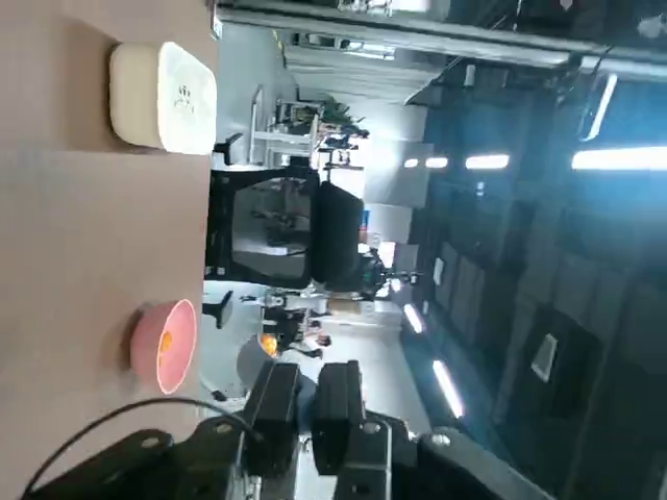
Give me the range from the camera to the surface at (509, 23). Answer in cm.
532.5 centimetres or so.

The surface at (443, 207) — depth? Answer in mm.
Looks like 6771 millimetres.

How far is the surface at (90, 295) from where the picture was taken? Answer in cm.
I'd say 44.7 centimetres.

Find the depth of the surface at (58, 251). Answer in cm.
Estimated at 38.7 centimetres.

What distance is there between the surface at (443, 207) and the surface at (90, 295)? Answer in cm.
My estimate is 670.4 centimetres.

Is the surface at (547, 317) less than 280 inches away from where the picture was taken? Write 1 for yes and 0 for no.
1

